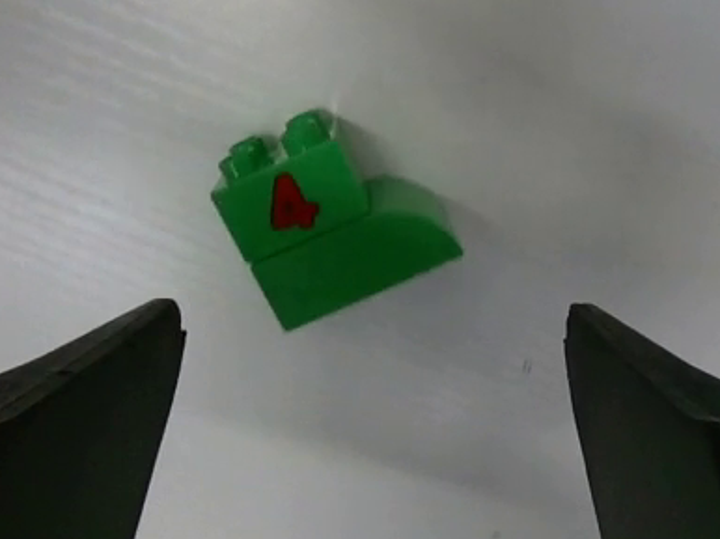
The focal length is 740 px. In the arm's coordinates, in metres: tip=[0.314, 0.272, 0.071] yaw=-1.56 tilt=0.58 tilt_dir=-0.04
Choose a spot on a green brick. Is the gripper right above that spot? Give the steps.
Green brick: pixel (323, 224)
Going straight down, the gripper lands at: (371, 275)
Error right in the image ≈ -0.011 m
Error up in the image ≈ 0.013 m
Image right, in the arm's axes = (cos(yaw), sin(yaw)) = (cos(-1.56), sin(-1.56)) = (0.011, -1.000)
Image up, in the arm's axes = (-sin(yaw), cos(yaw)) = (1.000, 0.011)
Move = error right × image right + error up × image up = -0.011 × (0.011, -1.000) + 0.013 × (1.000, 0.011) = (0.013, 0.011) m
Target = tip + move = (0.314, 0.272) + (0.013, 0.011) = (0.327, 0.283) m
Length of the move = √(0.013² + 0.011²) = 0.017 m
Lined up (within 0.02 m)? 0.017 < 0.02, so yes
